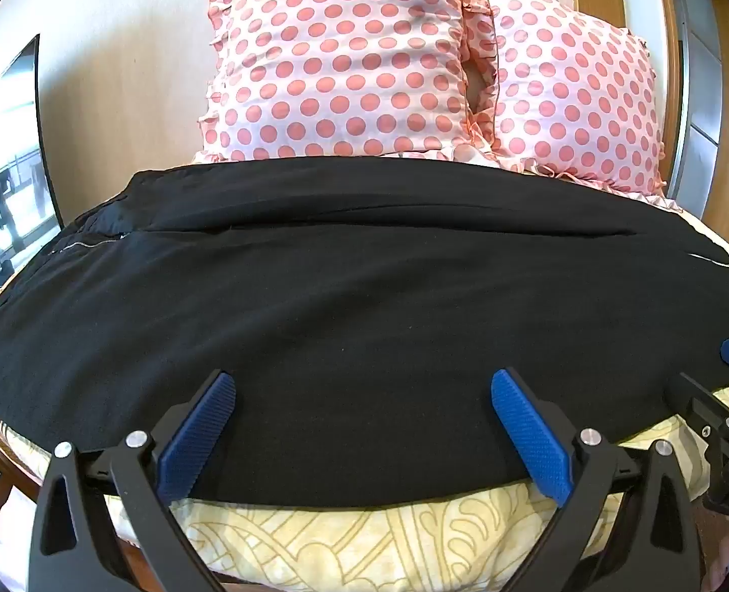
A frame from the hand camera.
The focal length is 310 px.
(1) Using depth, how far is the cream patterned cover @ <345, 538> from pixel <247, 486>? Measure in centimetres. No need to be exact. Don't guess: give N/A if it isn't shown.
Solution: 4 centimeters
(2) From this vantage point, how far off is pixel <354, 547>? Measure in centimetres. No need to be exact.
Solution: 7 centimeters
